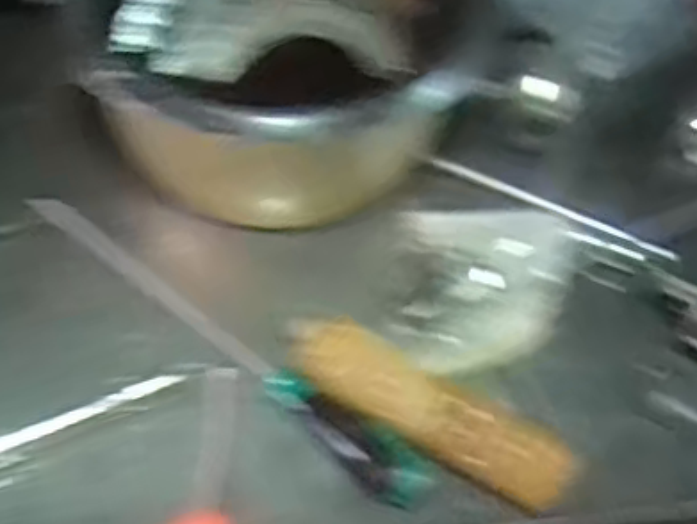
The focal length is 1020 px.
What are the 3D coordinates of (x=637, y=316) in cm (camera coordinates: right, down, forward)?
(19.9, 3.8, 71.7)

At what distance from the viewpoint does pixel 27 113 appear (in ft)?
2.848

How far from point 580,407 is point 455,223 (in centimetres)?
16.0

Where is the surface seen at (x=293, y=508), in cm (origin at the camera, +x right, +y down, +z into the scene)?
(-3.4, 15.3, 63.1)

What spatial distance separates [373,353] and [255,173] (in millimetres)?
187

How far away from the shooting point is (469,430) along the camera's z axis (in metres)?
0.609

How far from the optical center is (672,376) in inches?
27.66

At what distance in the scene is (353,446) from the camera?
60.5 centimetres

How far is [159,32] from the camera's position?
753 mm

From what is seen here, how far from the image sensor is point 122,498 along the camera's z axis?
24.82 inches

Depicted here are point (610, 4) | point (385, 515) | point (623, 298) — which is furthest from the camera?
point (610, 4)

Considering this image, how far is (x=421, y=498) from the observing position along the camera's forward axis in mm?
608

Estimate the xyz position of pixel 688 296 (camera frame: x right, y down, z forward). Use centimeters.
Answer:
(22.2, 2.3, 68.1)

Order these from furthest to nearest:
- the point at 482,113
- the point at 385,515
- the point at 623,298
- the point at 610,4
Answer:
the point at 610,4
the point at 482,113
the point at 623,298
the point at 385,515

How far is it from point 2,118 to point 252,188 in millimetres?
256

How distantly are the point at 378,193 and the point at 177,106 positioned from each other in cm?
18.1

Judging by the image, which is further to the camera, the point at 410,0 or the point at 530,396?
the point at 410,0

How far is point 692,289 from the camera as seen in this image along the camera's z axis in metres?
0.681

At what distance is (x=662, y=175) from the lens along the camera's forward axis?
2.584 ft

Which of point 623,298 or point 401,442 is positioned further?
point 623,298

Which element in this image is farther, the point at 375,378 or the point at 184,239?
the point at 184,239

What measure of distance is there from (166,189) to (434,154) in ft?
0.672

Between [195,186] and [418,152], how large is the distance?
16.9cm
